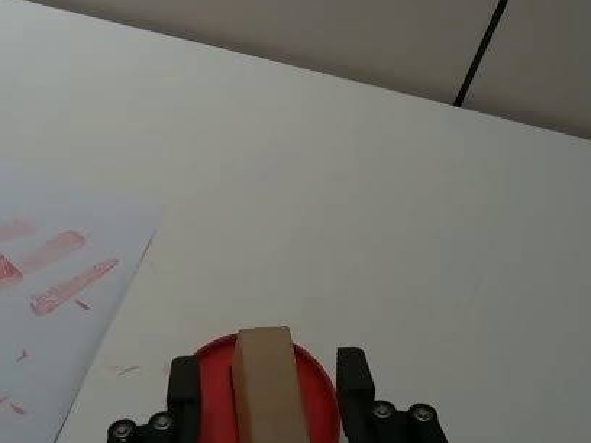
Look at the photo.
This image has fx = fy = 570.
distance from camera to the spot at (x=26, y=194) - 288 mm.
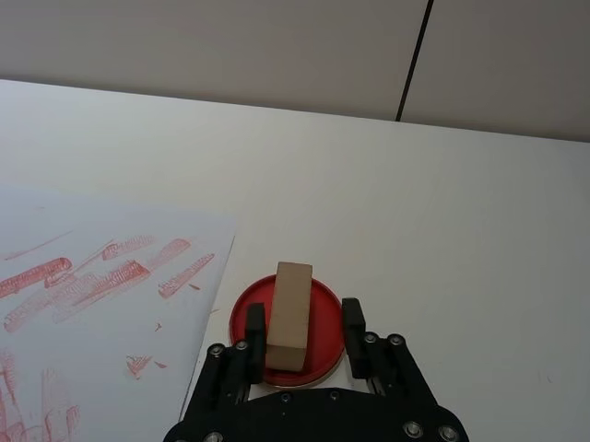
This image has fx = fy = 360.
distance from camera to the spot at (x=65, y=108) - 363 mm.
